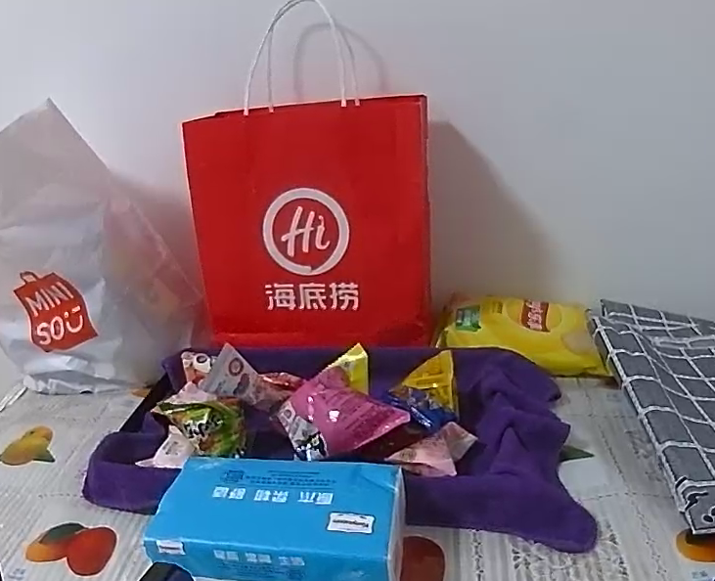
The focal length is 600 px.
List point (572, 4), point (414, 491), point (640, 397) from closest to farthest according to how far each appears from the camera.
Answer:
point (414, 491), point (640, 397), point (572, 4)

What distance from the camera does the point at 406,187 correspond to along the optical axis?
533 millimetres

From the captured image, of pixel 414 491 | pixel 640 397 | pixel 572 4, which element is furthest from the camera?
pixel 572 4

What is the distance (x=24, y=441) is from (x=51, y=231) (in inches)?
8.26

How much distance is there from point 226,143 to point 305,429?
0.898ft

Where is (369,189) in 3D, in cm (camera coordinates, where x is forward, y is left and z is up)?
(54.0, -0.9, 9.1)

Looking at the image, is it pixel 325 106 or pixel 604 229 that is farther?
pixel 604 229

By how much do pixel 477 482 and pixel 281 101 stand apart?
45.4 centimetres

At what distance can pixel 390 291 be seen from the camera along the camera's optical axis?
0.569 meters

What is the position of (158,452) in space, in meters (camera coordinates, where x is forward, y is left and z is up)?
(0.470, 0.168, -0.127)

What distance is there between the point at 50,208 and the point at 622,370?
0.551 meters

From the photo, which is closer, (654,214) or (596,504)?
(596,504)

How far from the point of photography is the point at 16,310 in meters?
0.601

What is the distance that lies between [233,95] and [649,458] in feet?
1.822

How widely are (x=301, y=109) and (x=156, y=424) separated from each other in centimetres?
30.3

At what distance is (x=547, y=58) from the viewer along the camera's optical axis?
1.935 feet

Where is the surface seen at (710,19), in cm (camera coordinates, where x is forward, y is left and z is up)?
(54.2, -36.9, 32.3)

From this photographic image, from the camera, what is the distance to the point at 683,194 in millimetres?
617

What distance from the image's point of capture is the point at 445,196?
656 mm

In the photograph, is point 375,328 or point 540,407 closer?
point 540,407

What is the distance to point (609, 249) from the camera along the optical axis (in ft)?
2.136

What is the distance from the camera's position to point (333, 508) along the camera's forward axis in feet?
1.107

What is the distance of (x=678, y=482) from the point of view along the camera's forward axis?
371 mm
